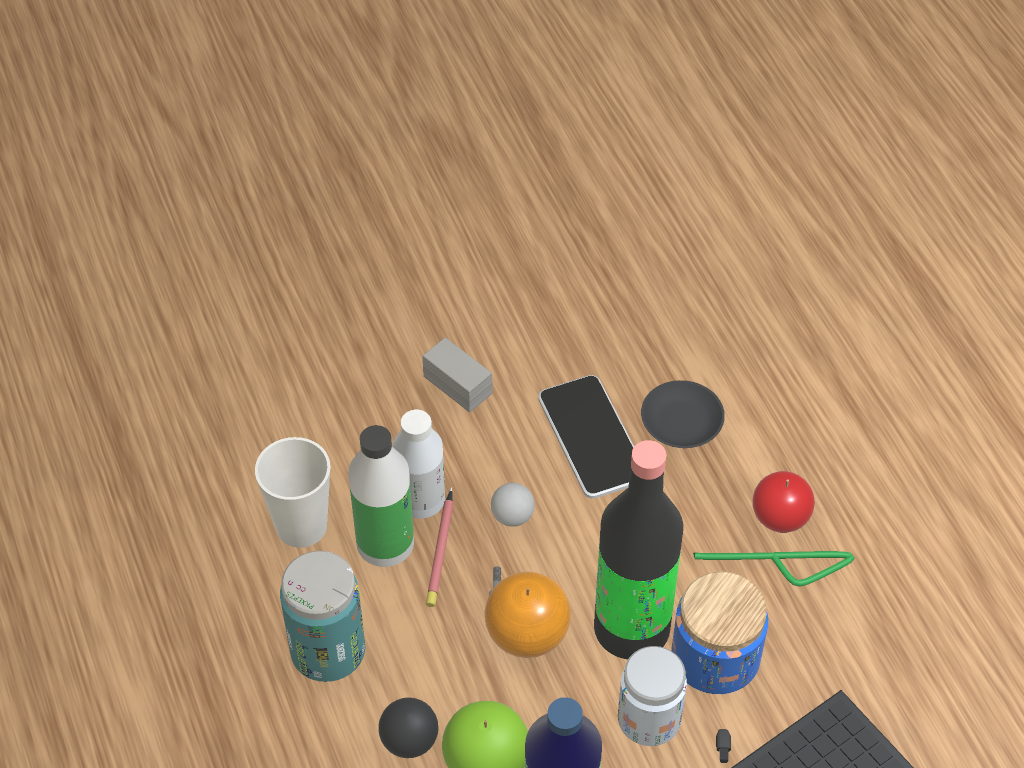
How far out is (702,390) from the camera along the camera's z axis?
2.14 meters

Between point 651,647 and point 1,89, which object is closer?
point 651,647

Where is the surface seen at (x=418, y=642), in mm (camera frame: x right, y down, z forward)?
(-92, 255, 1976)

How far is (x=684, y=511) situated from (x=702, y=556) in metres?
0.06

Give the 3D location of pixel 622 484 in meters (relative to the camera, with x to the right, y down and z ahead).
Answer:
(0.115, 0.104, 2.078)

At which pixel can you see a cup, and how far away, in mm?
(295, 478), 2035 mm

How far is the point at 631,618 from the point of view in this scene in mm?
1900

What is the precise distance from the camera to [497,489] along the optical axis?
80.37 inches

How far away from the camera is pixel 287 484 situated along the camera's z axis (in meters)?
2.04

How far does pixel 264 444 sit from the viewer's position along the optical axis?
211.7cm

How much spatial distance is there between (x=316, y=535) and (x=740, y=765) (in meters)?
0.48

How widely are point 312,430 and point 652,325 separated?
1.293 ft

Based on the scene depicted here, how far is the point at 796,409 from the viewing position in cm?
214.5

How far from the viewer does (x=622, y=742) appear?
6.273ft

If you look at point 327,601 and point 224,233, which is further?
point 224,233

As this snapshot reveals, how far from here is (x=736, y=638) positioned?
1.87 meters

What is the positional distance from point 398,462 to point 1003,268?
77.4 cm
